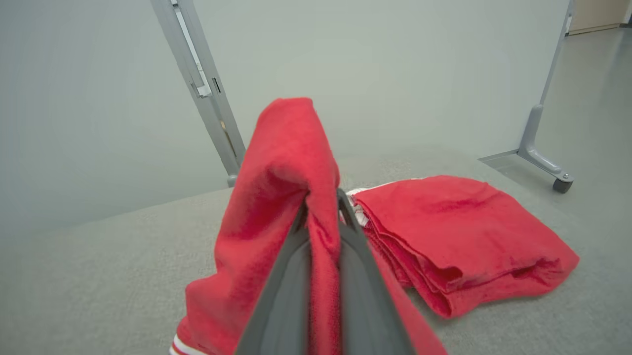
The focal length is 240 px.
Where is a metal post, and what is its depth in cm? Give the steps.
Position in the image: (207, 99)
Endpoints: (190, 93), (221, 81)
Size in pixels = √((221 − 190)² + (93 − 81)²) = 33 px
Real size ≈ 8.1 cm
Distance from the camera = focal length × real size ÷ size in pixels = 240 × 8.1 ÷ 33 = 58.9 cm
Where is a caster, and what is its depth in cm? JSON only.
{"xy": [561, 184], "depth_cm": 78.7}
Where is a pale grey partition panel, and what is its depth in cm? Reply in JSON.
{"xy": [395, 73], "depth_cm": 66.3}
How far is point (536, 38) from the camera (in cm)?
66.3
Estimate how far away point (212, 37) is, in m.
0.545
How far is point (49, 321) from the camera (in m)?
0.225
